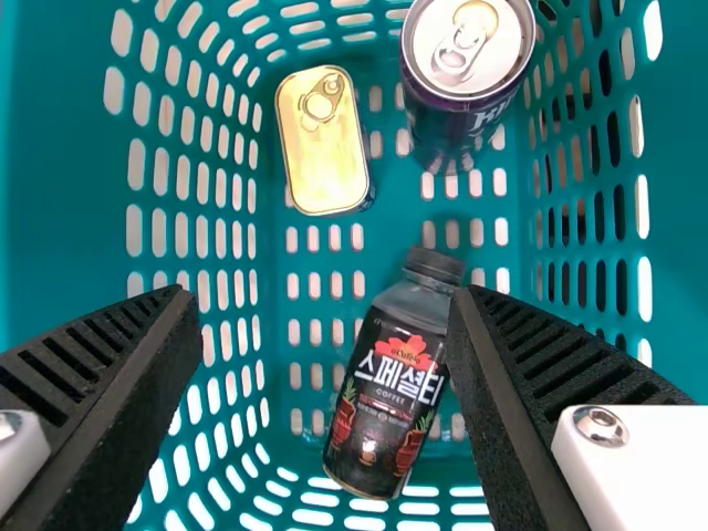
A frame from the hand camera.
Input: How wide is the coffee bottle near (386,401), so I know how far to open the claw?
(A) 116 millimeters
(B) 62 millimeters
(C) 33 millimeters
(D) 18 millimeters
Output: B
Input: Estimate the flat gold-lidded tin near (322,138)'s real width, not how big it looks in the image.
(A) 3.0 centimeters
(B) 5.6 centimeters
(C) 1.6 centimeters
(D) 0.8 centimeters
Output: B
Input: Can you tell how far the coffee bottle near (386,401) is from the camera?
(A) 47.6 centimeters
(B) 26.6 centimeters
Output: B
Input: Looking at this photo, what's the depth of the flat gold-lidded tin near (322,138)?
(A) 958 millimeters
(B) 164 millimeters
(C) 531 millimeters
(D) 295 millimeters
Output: D
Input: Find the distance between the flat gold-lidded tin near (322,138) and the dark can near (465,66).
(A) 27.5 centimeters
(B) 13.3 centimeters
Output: B
